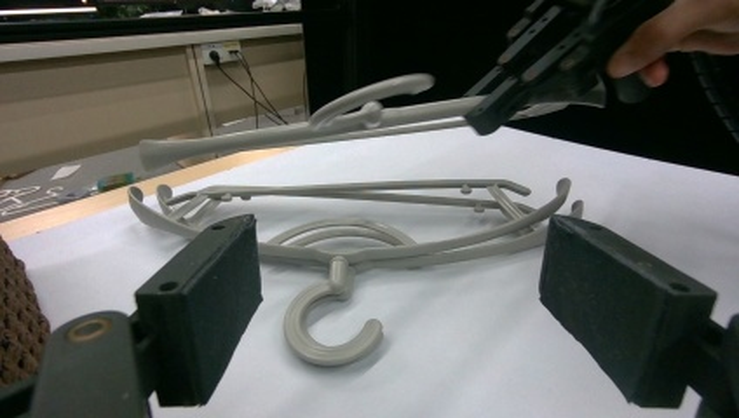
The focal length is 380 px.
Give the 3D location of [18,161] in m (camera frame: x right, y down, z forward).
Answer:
(-1.229, -0.166, 1.316)

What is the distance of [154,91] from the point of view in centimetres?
149.7

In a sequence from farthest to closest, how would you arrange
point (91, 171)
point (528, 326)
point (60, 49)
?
point (91, 171), point (60, 49), point (528, 326)

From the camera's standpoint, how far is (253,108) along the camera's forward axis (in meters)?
1.789

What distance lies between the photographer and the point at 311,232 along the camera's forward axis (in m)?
0.345

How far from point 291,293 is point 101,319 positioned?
226 millimetres

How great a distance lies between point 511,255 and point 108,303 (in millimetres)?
320

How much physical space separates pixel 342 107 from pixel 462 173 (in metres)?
0.258

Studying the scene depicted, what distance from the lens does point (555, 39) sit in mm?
254

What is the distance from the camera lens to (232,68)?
1647 mm

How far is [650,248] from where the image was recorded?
328mm

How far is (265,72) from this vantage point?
1.753 meters

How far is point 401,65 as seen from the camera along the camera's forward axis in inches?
53.68

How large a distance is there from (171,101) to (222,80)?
0.228m

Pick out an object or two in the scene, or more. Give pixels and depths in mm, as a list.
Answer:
- wall socket (222, 51): 1585 mm

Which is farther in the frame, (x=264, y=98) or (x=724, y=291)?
(x=264, y=98)

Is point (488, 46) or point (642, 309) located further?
point (488, 46)

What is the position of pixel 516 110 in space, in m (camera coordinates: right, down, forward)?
(0.099, -0.065, 0.251)
